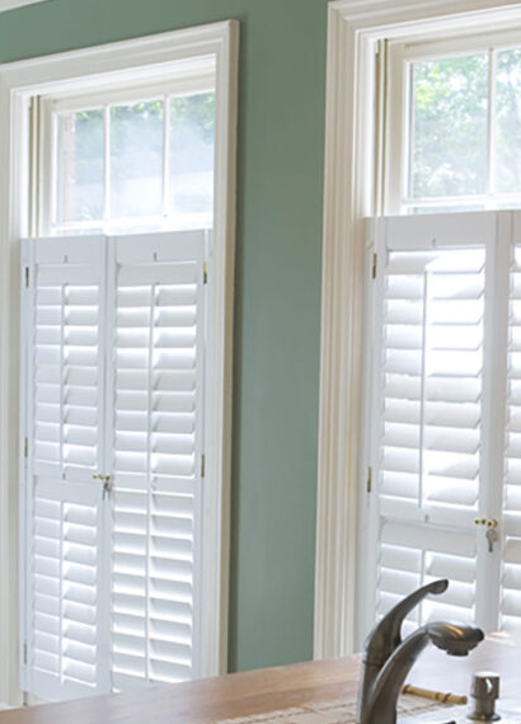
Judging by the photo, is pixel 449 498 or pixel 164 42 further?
pixel 164 42

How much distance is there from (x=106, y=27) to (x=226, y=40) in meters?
0.56

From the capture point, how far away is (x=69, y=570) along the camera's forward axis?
446cm

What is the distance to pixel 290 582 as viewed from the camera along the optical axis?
12.6 ft

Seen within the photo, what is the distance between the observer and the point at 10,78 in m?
4.69

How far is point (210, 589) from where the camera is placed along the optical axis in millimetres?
3986

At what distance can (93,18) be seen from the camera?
14.5 ft

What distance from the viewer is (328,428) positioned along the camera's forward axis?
374cm

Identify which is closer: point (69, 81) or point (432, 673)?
point (432, 673)

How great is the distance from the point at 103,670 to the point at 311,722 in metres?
2.48

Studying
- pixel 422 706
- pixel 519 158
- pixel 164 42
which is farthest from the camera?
pixel 164 42

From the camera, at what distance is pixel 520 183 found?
3472mm

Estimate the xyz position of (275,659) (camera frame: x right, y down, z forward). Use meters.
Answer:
(0.04, 0.82, 3.87)

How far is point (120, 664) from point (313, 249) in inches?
55.6

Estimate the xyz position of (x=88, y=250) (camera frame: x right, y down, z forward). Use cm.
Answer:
(-53, -34, 439)

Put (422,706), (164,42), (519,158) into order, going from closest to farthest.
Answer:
(422,706), (519,158), (164,42)

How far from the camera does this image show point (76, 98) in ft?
15.1

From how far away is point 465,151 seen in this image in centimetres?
359

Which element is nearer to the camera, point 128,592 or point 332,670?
point 332,670

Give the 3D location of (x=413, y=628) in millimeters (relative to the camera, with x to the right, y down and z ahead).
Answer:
(384, 667, 3518)

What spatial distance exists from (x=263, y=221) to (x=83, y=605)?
1.35m

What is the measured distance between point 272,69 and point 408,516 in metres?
1.28

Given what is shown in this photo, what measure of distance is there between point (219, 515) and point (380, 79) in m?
1.26
